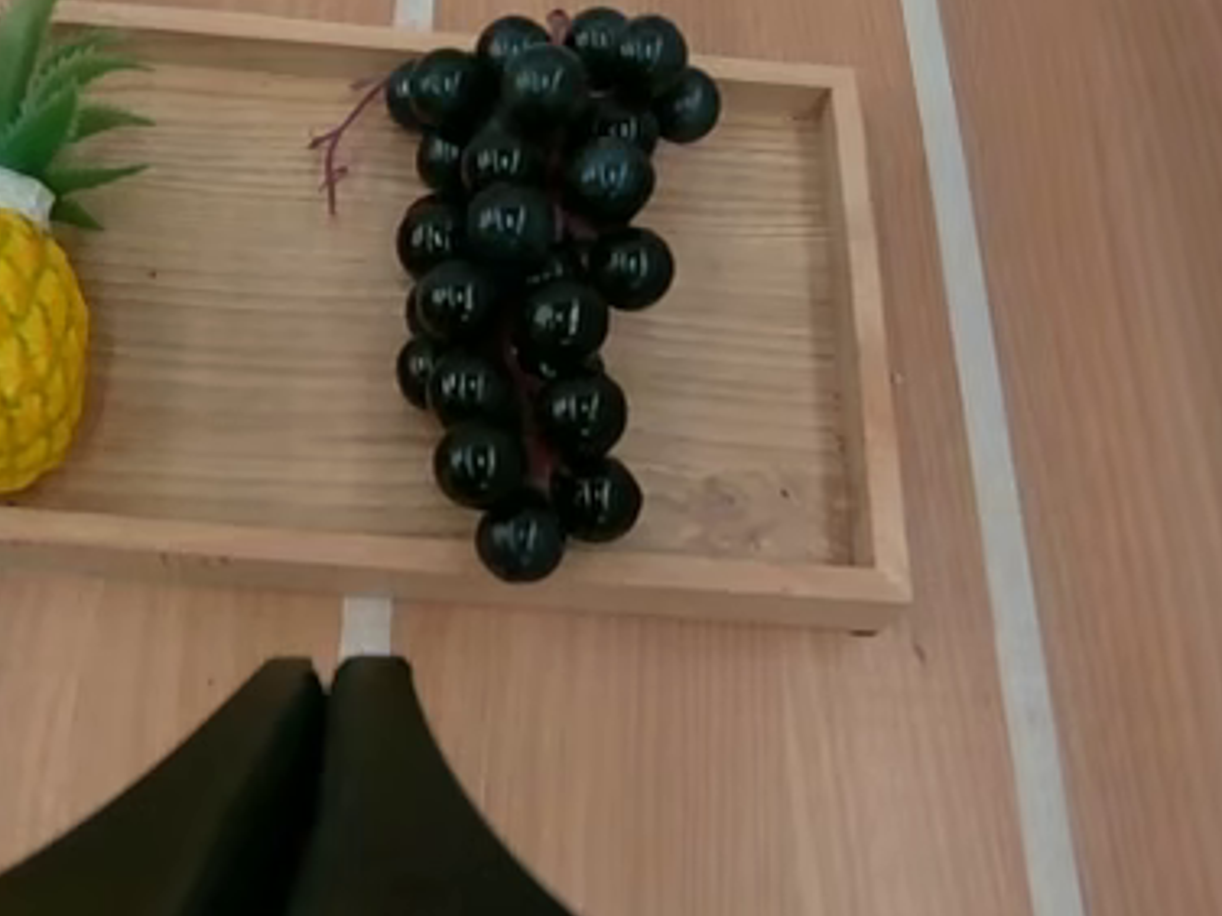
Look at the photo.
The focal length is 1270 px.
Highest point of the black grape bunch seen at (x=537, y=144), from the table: 6.7 centimeters
